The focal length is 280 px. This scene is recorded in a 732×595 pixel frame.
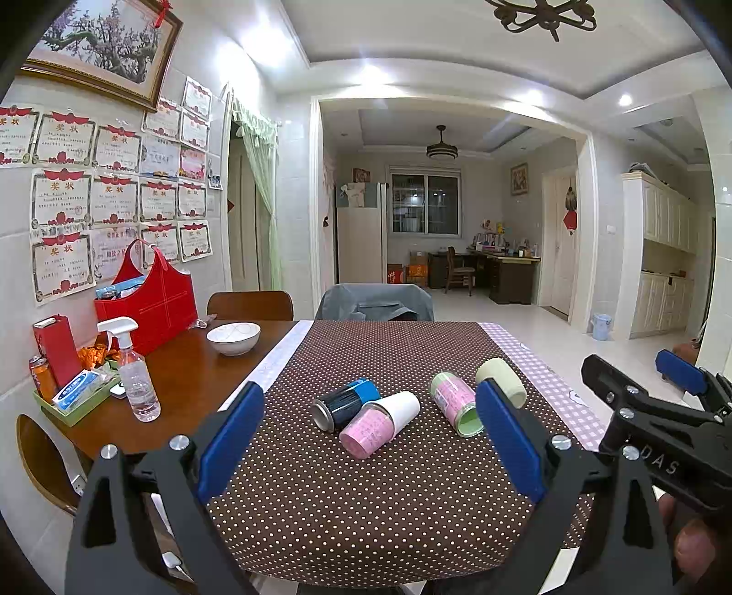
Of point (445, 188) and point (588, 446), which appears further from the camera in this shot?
point (445, 188)

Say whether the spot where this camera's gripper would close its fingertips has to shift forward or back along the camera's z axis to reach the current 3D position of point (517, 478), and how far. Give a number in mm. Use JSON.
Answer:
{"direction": "back", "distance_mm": 60}

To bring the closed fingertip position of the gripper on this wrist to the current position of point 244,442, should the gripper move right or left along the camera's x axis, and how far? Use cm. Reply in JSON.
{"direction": "left", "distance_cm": 4.8}

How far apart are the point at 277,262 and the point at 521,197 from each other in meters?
4.166

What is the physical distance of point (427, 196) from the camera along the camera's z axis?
5047mm

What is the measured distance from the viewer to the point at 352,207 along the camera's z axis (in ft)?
13.043

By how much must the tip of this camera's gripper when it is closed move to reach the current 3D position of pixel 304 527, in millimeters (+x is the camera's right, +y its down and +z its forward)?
(-77, 230, 125)

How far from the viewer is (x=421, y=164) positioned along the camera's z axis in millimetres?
4831

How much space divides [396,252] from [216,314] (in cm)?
447.4

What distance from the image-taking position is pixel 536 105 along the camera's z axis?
80.58 inches

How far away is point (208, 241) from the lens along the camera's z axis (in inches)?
54.93

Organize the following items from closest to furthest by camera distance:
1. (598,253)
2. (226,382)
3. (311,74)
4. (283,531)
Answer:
1. (283,531)
2. (226,382)
3. (311,74)
4. (598,253)

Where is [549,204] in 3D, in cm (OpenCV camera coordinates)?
(272.2, -154.5, 341.6)

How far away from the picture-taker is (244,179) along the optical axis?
2241mm

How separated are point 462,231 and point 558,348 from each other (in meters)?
3.377

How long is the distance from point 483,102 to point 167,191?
9.349ft

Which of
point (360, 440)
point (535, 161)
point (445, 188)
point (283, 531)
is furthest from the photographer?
point (445, 188)

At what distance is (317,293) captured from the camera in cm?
270.9

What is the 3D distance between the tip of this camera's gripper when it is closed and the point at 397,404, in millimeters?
324

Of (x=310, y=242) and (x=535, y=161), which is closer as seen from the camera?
(x=310, y=242)

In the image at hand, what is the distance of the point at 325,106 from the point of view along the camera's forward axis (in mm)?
2363

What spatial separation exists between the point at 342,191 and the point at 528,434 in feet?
13.924

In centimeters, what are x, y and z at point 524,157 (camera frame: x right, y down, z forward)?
(269.8, -259.9, 385.2)

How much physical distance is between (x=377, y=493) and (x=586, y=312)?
3.473 m

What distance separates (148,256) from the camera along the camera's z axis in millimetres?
906

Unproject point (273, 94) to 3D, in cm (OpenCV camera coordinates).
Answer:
(-92.0, -205.3, 204.0)

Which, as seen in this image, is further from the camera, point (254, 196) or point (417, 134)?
point (417, 134)
